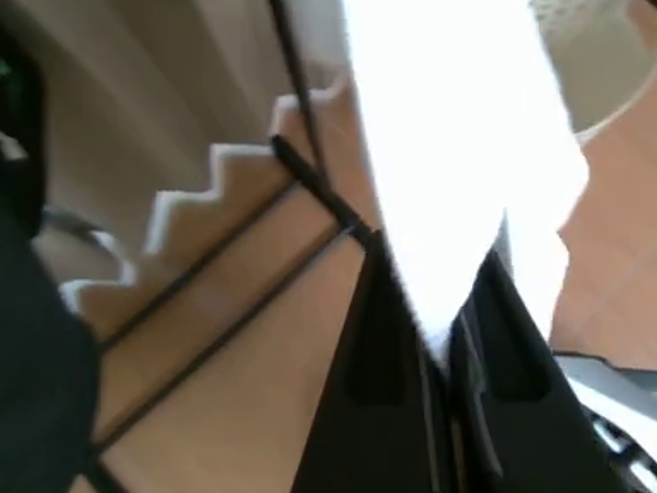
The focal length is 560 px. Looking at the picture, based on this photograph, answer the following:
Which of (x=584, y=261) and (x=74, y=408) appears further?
(x=584, y=261)

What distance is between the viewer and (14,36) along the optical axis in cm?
70.2

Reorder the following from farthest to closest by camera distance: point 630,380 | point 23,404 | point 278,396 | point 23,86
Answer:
point 278,396, point 630,380, point 23,86, point 23,404

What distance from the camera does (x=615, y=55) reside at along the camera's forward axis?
1.116 m

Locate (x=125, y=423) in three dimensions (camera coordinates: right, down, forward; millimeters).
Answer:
(-428, 378, 1223)

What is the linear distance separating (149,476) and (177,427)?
112mm

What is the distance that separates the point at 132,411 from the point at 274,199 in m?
0.555

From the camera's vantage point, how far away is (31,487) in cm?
47.6

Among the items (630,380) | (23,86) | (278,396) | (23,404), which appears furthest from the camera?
(278,396)

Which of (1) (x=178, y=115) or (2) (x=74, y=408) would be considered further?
(1) (x=178, y=115)

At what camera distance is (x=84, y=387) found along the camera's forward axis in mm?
562

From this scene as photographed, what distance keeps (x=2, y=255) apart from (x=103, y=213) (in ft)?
2.188

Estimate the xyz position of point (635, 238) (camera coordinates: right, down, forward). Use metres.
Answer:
(0.710, -0.019, 1.227)

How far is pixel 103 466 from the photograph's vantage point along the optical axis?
120.7 centimetres

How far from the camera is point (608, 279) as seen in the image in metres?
1.209

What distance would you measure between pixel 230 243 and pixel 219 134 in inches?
9.64

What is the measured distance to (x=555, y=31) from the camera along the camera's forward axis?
1.173m

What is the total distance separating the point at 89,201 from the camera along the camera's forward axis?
1.056m

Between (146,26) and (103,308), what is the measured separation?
26.70 inches

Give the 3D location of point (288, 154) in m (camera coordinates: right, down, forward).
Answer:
(-0.091, -0.215, 1.332)

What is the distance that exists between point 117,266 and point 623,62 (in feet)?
3.801

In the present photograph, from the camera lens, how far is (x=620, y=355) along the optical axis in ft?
3.814
